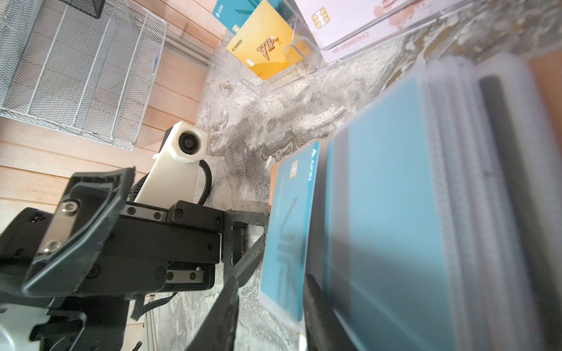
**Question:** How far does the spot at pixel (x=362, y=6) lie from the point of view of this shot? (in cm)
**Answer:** Around 11.6 cm.

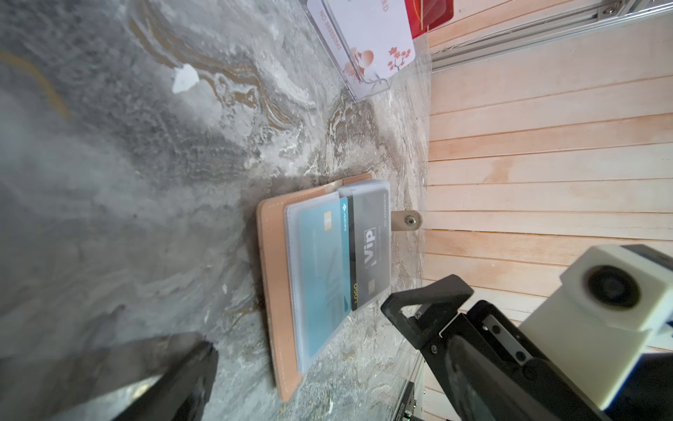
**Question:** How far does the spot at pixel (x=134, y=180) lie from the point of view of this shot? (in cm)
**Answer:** Around 7.5 cm.

